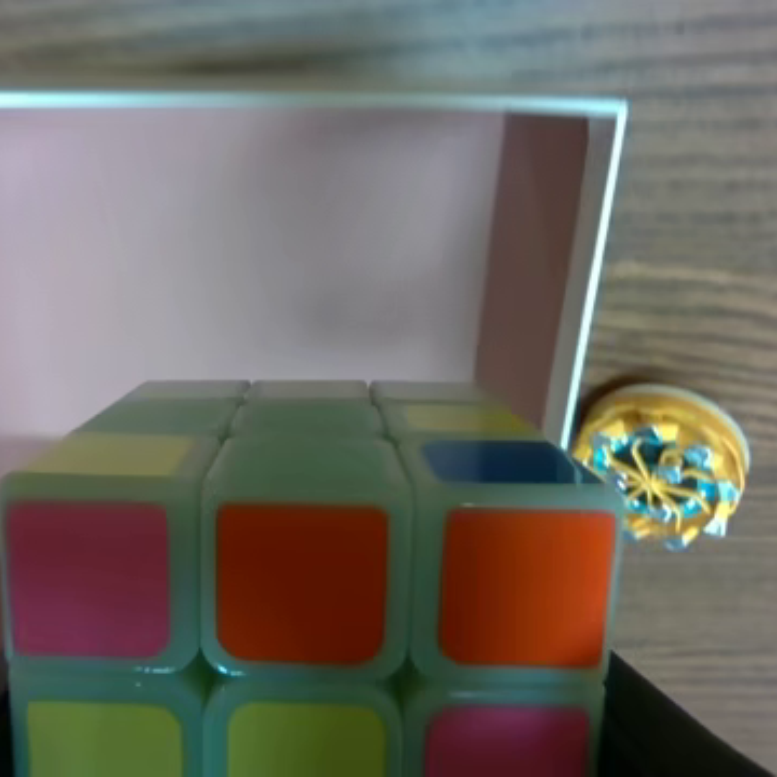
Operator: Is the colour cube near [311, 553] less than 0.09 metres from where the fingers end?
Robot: Yes
